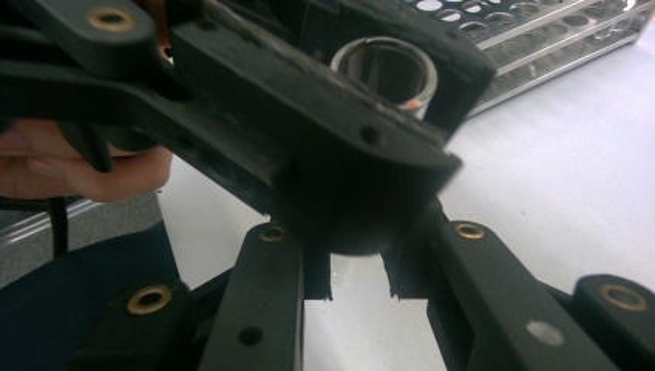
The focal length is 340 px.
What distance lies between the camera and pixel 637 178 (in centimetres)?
22.4

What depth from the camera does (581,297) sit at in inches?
2.75

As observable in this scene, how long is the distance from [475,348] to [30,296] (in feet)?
1.08

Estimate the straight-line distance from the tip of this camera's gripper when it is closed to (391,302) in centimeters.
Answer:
10.3

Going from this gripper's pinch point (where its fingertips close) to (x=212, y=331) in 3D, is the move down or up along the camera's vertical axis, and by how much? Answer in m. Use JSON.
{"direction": "down", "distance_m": 0.019}

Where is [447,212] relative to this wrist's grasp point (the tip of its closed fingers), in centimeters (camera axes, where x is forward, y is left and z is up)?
(11.1, -7.1, -1.2)

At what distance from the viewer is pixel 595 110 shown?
0.877ft

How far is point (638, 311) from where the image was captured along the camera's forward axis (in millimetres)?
65

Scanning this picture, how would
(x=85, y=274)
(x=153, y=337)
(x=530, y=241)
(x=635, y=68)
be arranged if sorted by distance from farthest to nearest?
(x=635, y=68) → (x=85, y=274) → (x=530, y=241) → (x=153, y=337)

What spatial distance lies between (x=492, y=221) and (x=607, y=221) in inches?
2.70

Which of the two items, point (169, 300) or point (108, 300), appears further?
point (108, 300)

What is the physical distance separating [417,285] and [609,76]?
31.7 cm

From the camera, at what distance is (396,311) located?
18.7 centimetres

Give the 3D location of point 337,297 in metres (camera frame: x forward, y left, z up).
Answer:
(0.196, -0.006, -0.066)

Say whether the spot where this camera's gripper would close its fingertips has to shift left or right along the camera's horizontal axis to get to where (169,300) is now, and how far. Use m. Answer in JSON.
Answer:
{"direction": "left", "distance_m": 0.041}

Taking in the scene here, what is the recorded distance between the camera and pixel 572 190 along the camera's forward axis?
22.3 cm

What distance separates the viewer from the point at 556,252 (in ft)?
0.65

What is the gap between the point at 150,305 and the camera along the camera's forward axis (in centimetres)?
6.7

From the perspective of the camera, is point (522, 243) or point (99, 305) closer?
point (522, 243)

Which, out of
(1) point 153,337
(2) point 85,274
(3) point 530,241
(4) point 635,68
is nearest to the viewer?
(1) point 153,337

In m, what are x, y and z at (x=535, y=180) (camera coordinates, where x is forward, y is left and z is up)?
(0.232, -0.145, 0.004)

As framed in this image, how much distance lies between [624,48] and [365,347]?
36.0cm

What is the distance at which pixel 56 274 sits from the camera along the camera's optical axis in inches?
10.74

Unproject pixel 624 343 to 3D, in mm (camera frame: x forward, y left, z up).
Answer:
(60, -53, -28)

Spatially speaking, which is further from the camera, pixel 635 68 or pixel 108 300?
pixel 635 68

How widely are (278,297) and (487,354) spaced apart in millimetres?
41

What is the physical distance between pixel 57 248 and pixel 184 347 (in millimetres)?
309
